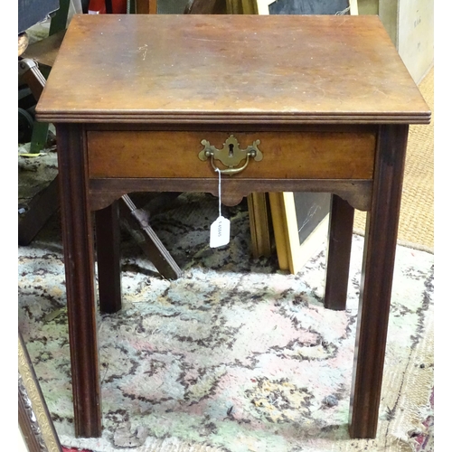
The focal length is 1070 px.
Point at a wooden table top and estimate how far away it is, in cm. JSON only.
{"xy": [229, 71], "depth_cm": 163.6}
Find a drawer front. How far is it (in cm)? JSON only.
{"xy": [191, 166], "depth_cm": 157.0}
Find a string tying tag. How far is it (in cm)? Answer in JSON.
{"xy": [220, 222], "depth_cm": 164.8}
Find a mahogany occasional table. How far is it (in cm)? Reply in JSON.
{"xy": [239, 130], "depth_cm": 154.5}
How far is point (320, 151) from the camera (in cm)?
156.1
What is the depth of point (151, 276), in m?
2.21
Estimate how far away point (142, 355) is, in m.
1.95
